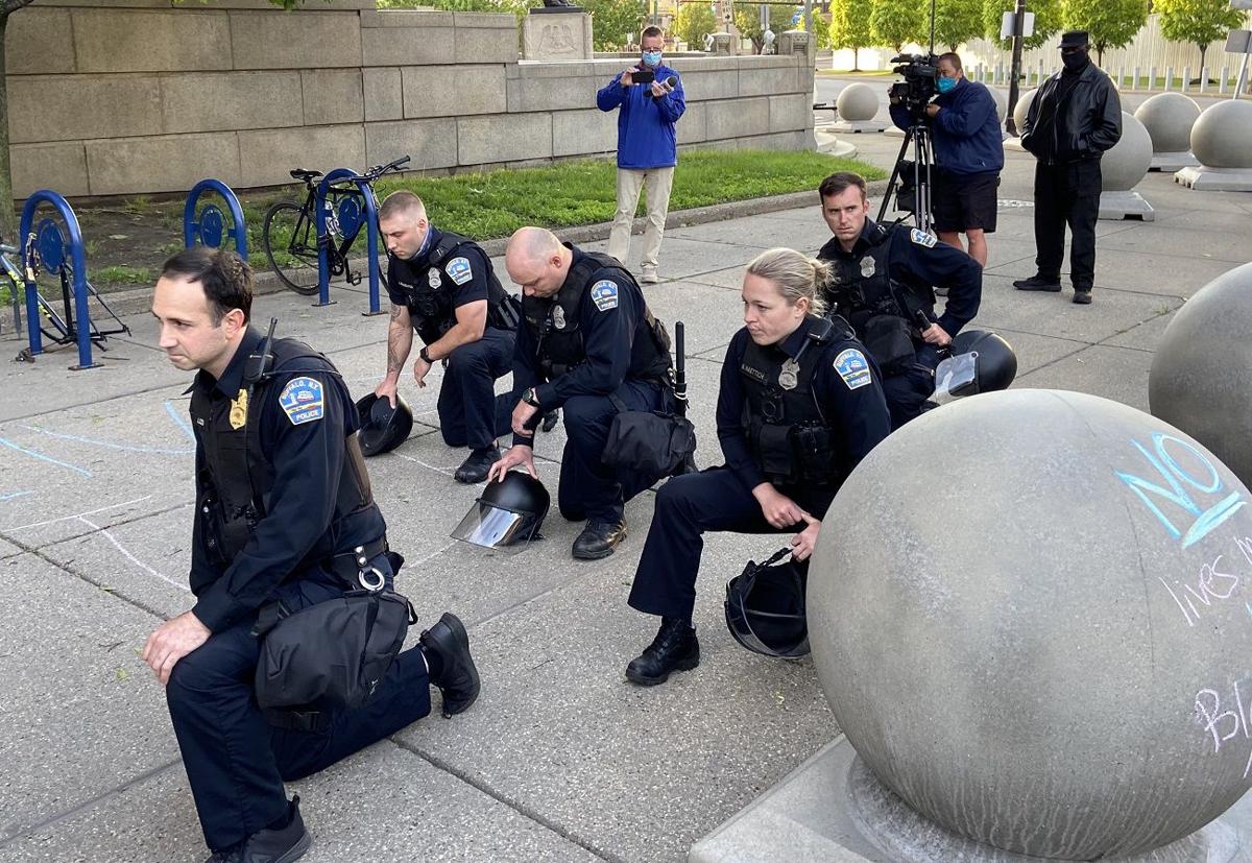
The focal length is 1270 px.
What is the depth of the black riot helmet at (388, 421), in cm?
667.6
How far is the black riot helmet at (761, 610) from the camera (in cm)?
432.4
